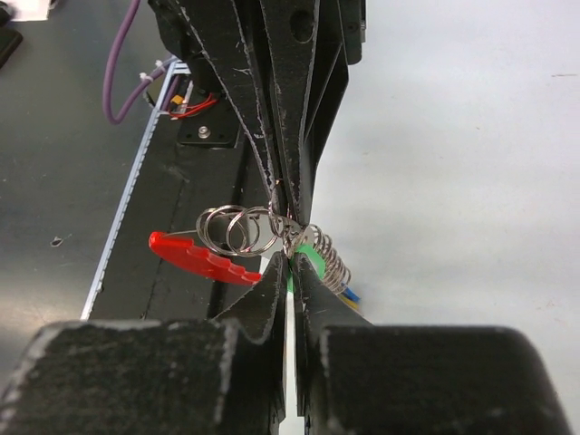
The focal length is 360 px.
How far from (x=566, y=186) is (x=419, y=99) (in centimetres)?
17.4

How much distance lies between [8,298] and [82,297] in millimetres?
84

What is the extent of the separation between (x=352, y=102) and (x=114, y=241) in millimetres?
308

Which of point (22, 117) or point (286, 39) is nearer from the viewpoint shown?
point (286, 39)

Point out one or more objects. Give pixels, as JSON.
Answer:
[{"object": "green-headed key", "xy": [313, 262]}, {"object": "keyring", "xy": [232, 228]}, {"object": "coiled metal spring", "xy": [333, 264]}]

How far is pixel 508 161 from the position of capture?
0.359m

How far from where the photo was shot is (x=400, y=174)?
1.209ft

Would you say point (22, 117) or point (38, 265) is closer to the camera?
point (38, 265)

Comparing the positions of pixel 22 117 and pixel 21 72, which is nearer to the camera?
pixel 22 117

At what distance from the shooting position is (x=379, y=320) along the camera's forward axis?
0.311 m

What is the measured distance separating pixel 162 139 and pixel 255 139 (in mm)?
326

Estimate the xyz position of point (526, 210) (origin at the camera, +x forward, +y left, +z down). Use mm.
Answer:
(335, -223, -9)

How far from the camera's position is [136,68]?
0.486 meters

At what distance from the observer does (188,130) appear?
0.420m

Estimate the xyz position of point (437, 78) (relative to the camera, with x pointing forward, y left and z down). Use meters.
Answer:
(0.415, -0.169, -0.167)

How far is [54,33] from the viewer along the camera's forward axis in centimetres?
54.5

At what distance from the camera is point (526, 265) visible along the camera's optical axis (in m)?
0.315

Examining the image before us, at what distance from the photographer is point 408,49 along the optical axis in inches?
17.31
